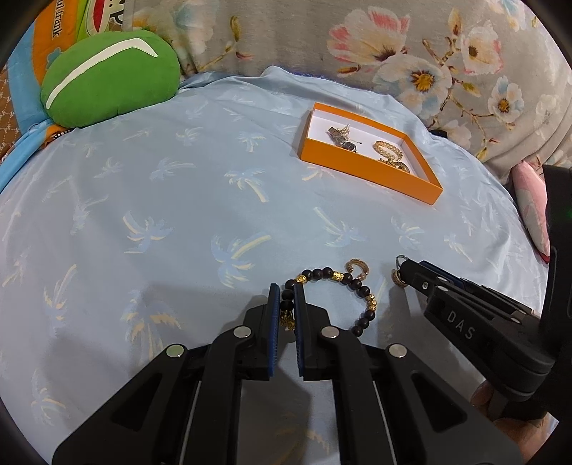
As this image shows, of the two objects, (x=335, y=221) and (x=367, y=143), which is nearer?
(x=335, y=221)

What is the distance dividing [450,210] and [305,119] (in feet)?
0.991

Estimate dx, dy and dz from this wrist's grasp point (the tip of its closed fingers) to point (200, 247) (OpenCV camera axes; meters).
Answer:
(-0.061, -0.024, 0.018)

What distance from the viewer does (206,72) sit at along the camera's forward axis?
1.384ft

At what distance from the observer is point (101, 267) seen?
115 millimetres

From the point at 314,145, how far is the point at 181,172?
0.155 meters

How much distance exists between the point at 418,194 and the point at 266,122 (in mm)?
256

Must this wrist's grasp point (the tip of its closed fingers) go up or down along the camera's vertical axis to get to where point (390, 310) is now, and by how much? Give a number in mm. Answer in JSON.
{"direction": "down", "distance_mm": 23}

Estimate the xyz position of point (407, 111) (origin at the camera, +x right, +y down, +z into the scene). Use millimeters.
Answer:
(297, -296, 419)

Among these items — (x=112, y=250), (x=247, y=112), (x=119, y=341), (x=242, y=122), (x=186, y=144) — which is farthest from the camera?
(x=247, y=112)

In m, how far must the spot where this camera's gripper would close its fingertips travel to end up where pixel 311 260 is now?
0.039

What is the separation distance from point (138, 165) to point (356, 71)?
0.507m

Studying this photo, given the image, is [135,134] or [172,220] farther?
[135,134]

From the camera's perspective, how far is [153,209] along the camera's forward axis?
0.531 feet

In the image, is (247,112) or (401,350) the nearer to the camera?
(401,350)

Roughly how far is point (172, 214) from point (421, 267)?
0.657 feet

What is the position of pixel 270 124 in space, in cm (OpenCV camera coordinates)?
(-2.5, -17.2, 32.1)

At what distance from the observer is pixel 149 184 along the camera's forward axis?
0.182 m

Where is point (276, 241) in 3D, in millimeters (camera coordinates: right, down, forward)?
(-8, 7, 167)

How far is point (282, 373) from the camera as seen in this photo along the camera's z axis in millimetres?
103

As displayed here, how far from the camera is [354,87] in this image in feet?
1.472

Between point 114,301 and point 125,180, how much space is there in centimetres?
13.4

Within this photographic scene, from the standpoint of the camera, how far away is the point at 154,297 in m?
0.115

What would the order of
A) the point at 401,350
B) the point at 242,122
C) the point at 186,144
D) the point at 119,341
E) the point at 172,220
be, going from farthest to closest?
the point at 242,122 → the point at 186,144 → the point at 172,220 → the point at 119,341 → the point at 401,350

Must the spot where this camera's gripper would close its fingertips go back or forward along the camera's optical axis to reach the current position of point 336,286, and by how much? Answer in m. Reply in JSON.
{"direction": "forward", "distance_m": 0.020}

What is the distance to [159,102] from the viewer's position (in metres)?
0.355

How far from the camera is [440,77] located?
35.1cm
